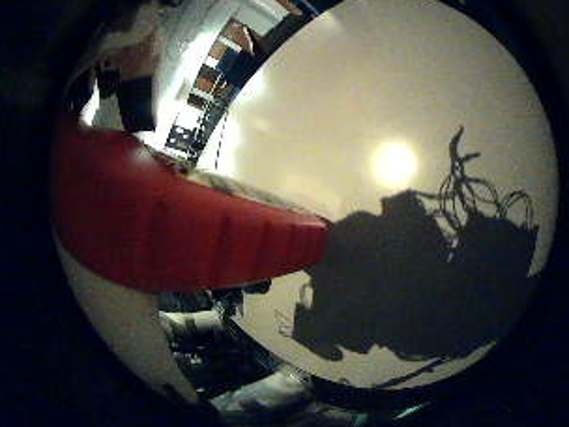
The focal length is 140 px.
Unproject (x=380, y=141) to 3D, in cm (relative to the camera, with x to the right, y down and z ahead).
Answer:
(9.1, -6.5, 10.1)

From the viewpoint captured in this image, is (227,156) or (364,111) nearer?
(364,111)

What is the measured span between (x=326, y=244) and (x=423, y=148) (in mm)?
131

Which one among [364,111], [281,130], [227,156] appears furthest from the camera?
[227,156]

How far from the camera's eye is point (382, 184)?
4.07 inches

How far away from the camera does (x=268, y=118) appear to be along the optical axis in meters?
0.257

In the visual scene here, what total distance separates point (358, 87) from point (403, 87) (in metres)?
0.058

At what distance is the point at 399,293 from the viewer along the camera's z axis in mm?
89

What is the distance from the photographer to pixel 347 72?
11.9 centimetres

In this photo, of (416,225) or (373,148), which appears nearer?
(416,225)

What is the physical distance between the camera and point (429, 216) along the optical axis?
0.244ft

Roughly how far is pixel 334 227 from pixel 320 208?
26mm

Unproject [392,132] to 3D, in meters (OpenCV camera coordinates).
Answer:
(0.100, -0.072, 0.092)

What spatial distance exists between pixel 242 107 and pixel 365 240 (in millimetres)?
555

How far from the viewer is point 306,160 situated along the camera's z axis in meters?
0.172

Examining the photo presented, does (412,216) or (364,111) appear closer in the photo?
(412,216)

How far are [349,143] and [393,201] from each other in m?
0.077

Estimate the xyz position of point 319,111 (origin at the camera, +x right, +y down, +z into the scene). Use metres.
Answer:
(0.046, -0.140, 0.157)

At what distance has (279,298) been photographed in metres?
0.201

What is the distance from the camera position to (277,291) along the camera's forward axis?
0.669 feet

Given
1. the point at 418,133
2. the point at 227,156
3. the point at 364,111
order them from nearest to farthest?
the point at 418,133, the point at 364,111, the point at 227,156

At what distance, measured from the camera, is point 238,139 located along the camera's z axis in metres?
0.371
